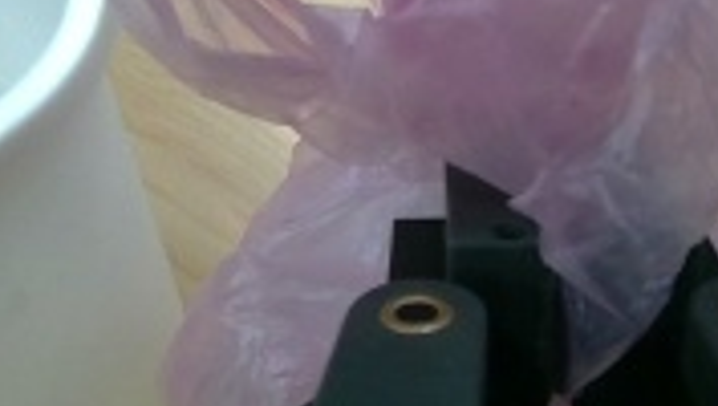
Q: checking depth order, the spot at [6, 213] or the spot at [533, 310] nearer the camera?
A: The spot at [533, 310]
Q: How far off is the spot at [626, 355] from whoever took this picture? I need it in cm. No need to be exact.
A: Approx. 8 centimetres
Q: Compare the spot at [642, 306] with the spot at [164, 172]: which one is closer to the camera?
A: The spot at [642, 306]
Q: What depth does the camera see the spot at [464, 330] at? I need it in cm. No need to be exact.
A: Approx. 7 centimetres
